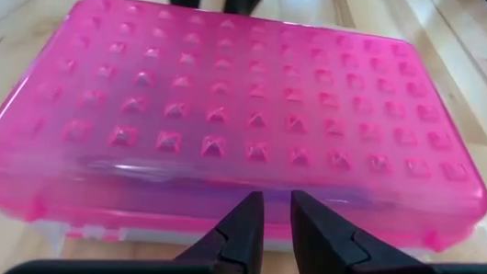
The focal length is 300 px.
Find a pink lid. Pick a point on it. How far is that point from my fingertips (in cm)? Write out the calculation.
Where the fingertips would meet: pixel (278, 205), depth ≈ 11.0 cm
Pink lid: pixel (180, 108), depth ≈ 12.4 cm
Forward = object depth - fingertip depth = 12.4 - 11.0 = 1.4 cm
Right of the fingertips ≈ -3.9 cm
Down from the fingertips ≈ -3.8 cm
Distance = √(forward² + right² + down²) = √(1.4² + (-3.9)² + (-3.8)²) = 5.6 cm
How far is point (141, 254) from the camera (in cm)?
14.8
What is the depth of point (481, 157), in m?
0.229
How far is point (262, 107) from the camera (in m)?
0.131
